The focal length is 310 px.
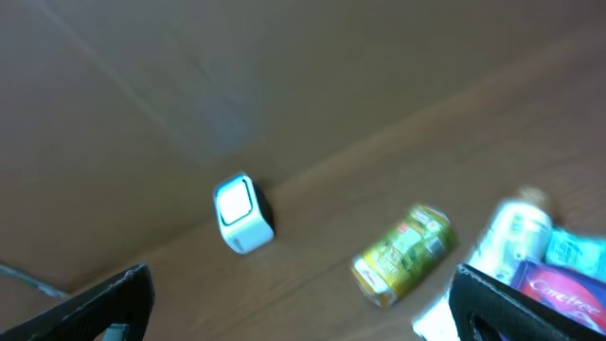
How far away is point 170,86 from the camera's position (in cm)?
57.2

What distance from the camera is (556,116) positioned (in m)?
0.445

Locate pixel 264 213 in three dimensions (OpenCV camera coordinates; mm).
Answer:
(-68, 85, 592)

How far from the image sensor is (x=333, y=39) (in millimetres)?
545

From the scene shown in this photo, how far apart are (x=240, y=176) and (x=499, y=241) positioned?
18.09 inches

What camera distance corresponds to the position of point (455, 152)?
49.7 centimetres

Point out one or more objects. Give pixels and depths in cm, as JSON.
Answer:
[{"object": "pale cap", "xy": [534, 197], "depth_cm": 33.5}]

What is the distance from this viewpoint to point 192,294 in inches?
23.76

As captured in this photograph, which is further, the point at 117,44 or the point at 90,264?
the point at 90,264

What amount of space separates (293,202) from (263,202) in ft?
0.198

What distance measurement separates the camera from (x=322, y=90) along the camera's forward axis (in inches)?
23.62

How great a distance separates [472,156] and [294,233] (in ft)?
1.061

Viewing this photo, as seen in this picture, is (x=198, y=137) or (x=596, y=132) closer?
(x=596, y=132)

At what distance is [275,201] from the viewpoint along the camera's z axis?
671mm

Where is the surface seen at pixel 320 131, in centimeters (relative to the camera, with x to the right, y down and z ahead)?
(4.3, -8.0, 65.2)

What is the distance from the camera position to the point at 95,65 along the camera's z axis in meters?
0.538

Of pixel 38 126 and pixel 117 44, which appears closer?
pixel 117 44

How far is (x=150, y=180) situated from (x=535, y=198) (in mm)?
699
